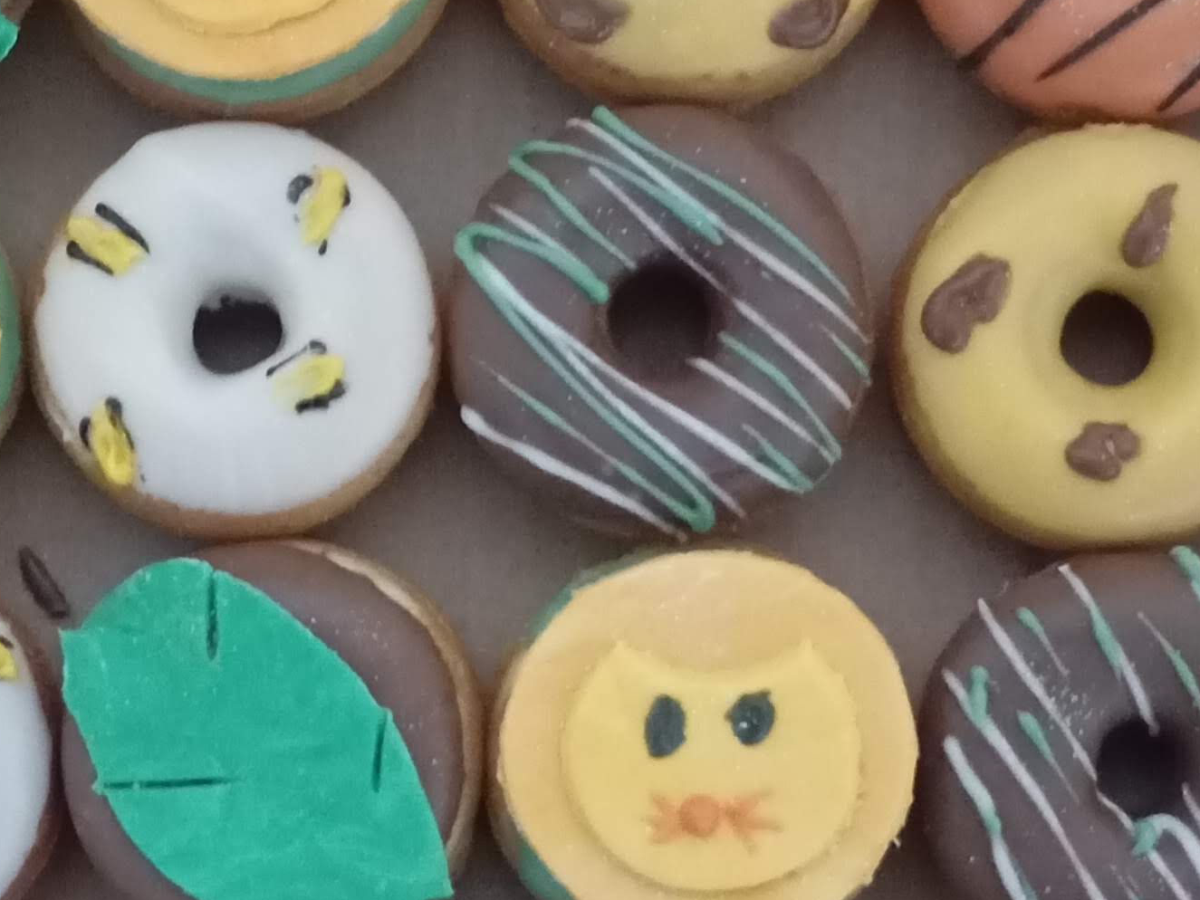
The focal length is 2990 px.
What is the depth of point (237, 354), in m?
0.38
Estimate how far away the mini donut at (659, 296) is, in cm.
41.3
